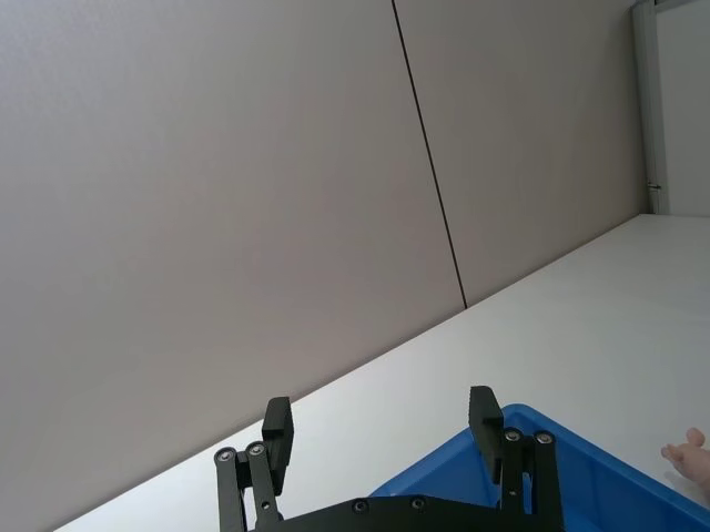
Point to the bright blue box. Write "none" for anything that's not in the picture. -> <591, 491>
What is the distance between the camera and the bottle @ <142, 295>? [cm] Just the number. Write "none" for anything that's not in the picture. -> none
